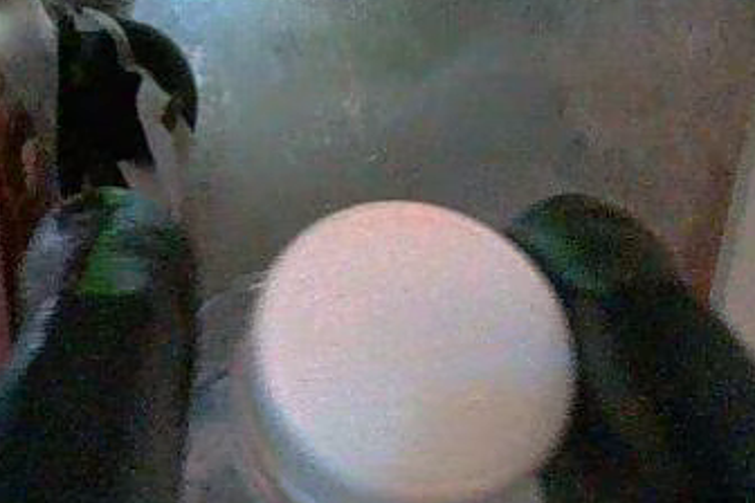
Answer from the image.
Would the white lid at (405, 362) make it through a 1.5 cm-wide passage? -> no
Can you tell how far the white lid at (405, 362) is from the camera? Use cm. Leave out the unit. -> 7.9
